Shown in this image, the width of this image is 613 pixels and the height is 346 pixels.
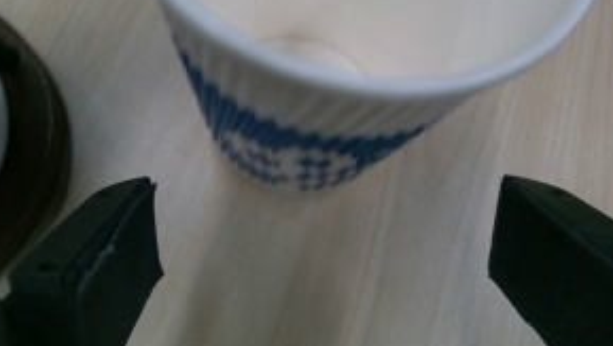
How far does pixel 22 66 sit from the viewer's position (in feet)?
0.446

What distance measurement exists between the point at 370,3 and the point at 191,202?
0.082 meters

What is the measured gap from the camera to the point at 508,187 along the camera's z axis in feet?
0.302

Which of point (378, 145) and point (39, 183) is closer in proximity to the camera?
point (378, 145)

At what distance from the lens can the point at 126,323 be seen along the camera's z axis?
80 mm

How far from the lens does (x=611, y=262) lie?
0.224ft

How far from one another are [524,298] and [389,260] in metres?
0.061

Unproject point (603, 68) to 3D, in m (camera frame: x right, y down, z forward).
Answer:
(0.114, -0.040, 0.183)

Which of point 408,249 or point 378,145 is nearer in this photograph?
point 378,145

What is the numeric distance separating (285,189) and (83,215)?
3.04 inches

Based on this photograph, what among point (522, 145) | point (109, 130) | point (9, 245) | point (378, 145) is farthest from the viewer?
point (522, 145)

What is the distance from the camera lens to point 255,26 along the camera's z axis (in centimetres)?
15.3

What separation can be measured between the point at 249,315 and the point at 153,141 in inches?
2.48

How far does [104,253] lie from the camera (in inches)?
2.83

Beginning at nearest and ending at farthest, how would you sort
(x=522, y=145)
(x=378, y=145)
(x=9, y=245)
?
(x=378, y=145) < (x=9, y=245) < (x=522, y=145)

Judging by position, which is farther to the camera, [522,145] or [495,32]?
[522,145]

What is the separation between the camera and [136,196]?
8.7cm

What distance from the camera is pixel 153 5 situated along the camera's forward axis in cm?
16.3

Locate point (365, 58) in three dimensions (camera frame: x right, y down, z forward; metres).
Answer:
(0.020, -0.039, 0.159)

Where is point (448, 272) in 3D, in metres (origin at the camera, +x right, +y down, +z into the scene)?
(0.045, 0.032, 0.149)

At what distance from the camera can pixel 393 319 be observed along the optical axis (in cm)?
14.2

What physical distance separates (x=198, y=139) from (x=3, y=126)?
56mm

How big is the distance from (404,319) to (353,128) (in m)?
0.088
